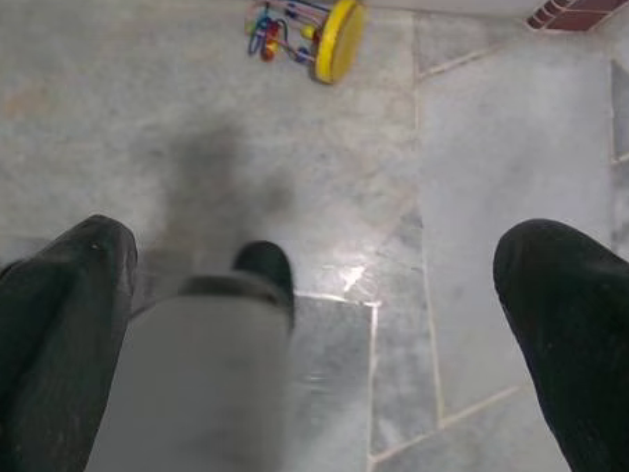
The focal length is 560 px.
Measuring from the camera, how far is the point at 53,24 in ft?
2.015

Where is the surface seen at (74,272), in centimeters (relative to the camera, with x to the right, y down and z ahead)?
(-3.2, 0.5, 7.3)

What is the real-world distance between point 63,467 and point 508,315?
0.077 m

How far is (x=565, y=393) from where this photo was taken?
0.084 metres

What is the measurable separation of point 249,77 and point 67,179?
238 millimetres

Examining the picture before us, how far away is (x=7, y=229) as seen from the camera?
2.024 ft

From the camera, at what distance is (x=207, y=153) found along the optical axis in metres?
0.621

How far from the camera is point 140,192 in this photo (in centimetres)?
62.0

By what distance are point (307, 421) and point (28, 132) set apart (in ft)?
1.488

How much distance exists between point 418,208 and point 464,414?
0.750ft

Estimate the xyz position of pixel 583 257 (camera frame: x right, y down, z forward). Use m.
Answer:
(0.039, 0.003, 0.084)

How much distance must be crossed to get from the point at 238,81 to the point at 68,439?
586 mm

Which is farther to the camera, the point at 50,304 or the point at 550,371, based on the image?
the point at 550,371

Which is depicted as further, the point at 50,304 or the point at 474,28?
the point at 474,28

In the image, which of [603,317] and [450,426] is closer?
[603,317]

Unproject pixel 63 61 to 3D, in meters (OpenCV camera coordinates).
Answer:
(-0.288, -0.200, 0.616)

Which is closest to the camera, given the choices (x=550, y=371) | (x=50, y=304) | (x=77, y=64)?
(x=50, y=304)

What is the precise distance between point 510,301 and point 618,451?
33mm

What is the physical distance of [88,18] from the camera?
615 millimetres

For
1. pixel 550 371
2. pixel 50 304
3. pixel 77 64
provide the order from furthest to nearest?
pixel 77 64 → pixel 550 371 → pixel 50 304

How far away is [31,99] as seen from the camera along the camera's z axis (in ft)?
2.020

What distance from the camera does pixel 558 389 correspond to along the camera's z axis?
85 mm

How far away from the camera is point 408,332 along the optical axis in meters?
0.630
